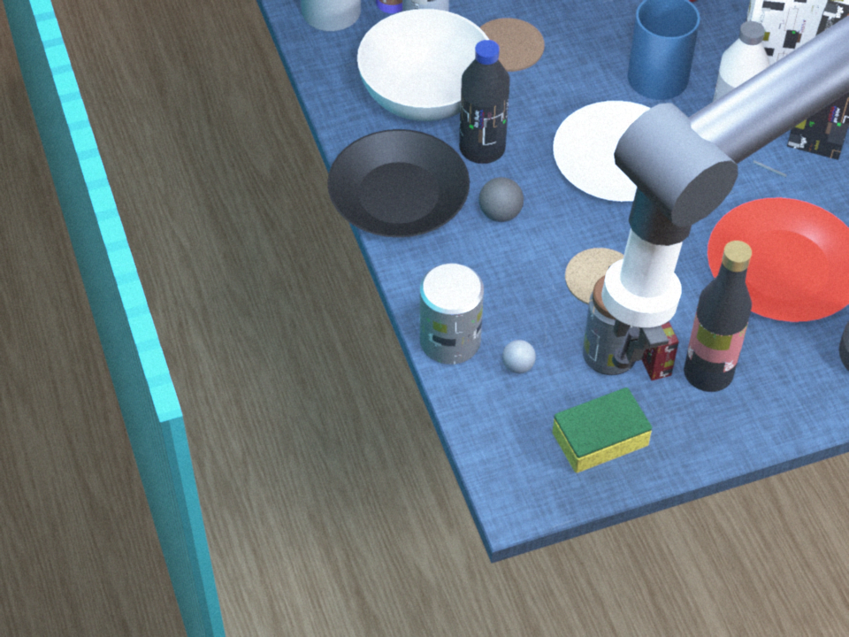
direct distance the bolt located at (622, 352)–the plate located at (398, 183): 66 centimetres
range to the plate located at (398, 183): 225 centimetres
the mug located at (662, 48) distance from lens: 226 centimetres
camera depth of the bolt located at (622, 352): 166 centimetres
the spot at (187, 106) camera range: 335 centimetres
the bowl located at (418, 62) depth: 237 centimetres
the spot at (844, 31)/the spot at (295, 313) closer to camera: the spot at (844, 31)
